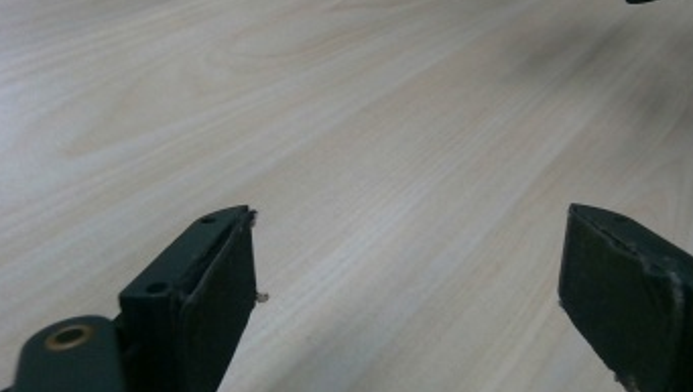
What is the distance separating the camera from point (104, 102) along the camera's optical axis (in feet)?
0.622

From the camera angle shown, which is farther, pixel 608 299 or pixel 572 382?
pixel 572 382

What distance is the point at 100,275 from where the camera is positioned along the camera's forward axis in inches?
5.63

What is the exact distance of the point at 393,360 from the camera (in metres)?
0.137

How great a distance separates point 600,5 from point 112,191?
0.336 meters

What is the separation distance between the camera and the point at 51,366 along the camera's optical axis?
5.4 centimetres

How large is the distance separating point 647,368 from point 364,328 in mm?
86

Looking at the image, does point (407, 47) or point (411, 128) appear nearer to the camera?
point (411, 128)

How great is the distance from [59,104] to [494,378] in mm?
195

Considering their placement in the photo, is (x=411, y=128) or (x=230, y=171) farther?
(x=411, y=128)

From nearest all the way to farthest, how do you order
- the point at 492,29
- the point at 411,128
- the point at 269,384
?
the point at 269,384 → the point at 411,128 → the point at 492,29

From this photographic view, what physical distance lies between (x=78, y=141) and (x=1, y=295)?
6.4 cm

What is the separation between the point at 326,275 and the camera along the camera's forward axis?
6.00 inches

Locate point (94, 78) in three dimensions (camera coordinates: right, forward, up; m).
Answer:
(-0.109, 0.198, 0.051)

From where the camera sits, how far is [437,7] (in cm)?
27.6

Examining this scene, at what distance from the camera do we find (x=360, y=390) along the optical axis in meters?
0.130

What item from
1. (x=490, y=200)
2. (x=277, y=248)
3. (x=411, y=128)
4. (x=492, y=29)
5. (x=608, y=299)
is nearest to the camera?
(x=608, y=299)

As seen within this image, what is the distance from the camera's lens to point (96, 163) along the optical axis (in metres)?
0.170

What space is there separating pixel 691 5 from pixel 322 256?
1.225 feet

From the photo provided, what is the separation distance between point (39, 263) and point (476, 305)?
143 mm

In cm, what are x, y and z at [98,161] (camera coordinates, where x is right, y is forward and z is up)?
(-9.2, 17.0, 1.3)

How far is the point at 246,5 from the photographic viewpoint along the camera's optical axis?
9.79 inches

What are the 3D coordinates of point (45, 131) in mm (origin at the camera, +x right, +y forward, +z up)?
(-115, 176, 25)
